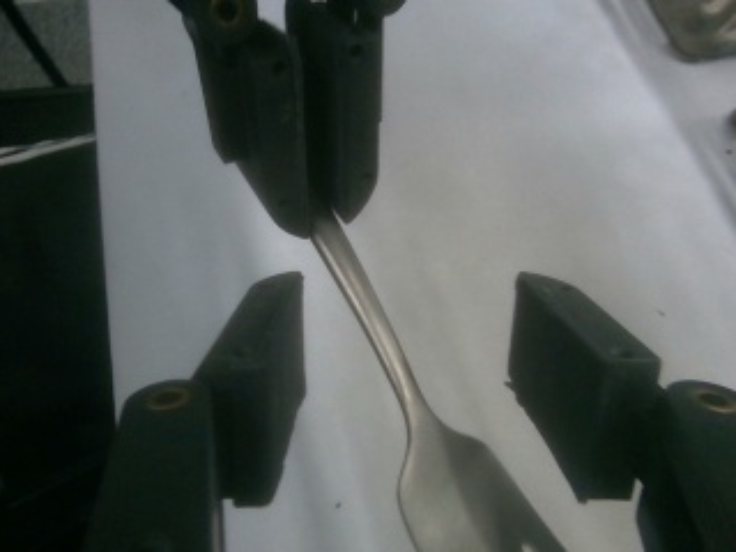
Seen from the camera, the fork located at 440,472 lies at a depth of 0.077 m.
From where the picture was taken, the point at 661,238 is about 0.201 m away.
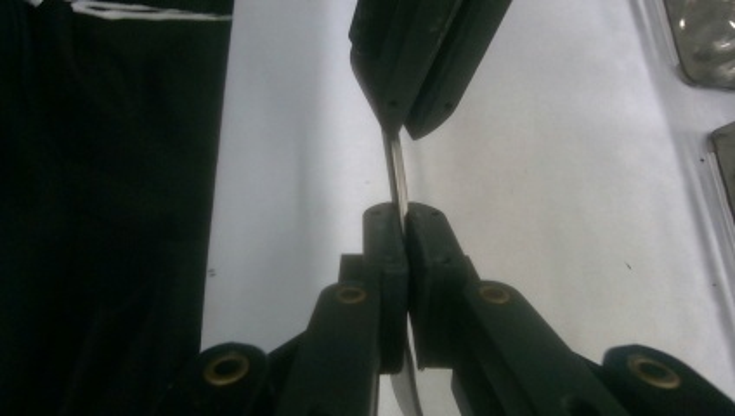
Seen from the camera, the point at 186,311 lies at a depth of 0.186 m.
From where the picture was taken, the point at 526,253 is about 0.173 m away.
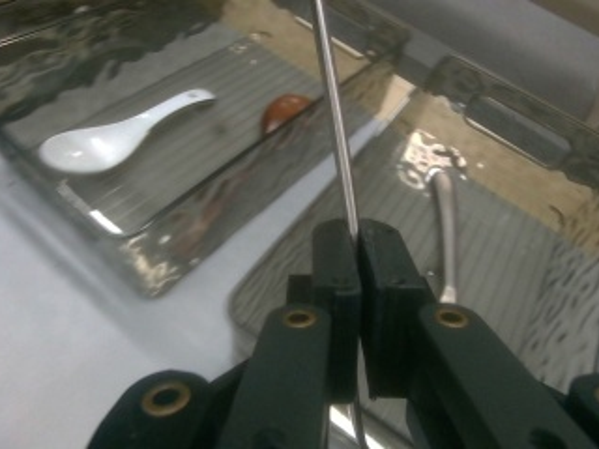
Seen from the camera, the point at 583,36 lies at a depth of 1.896 m.
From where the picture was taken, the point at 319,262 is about 0.083 m away.
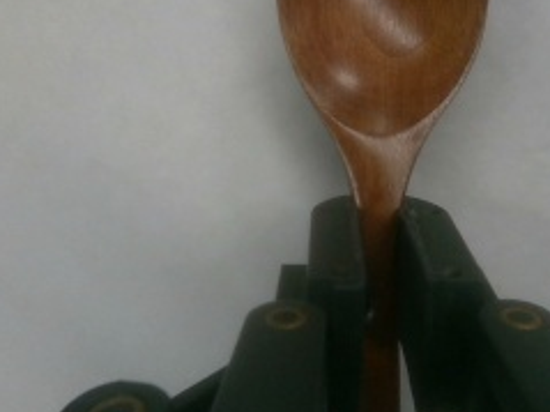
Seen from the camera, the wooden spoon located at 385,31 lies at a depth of 0.081 m.
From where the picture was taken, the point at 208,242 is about 0.126 m away.
